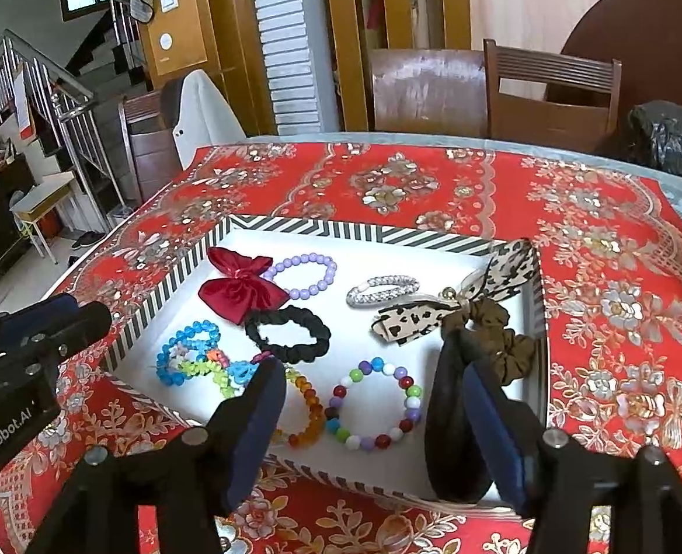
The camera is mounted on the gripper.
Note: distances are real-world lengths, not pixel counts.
How far is point (103, 83) away from point (416, 178)?

roughly 368.3cm

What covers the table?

A red floral tablecloth

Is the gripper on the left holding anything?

No, it doesn't appear to be

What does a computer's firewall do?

Filters network traffic to block unwanted connections

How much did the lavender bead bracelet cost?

I can't tell its price from the photo.

